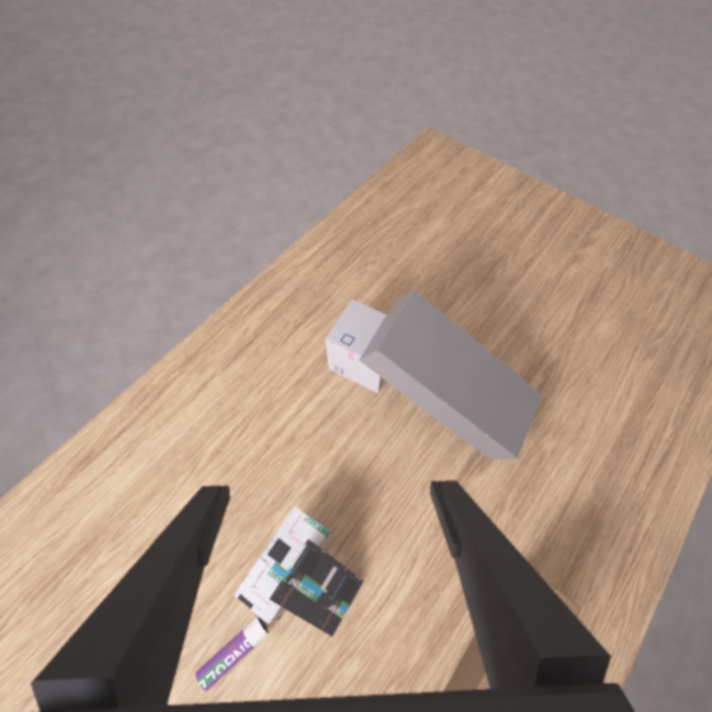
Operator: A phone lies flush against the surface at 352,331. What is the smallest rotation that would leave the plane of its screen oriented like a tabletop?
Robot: 0 deg
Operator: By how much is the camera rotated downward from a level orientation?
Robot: 62 deg
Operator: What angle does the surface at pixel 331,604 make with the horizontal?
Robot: 51 deg
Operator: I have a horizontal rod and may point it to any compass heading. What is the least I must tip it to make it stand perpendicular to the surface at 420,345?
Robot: 63 deg
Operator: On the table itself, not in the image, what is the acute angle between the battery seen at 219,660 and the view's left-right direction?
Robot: 40 deg
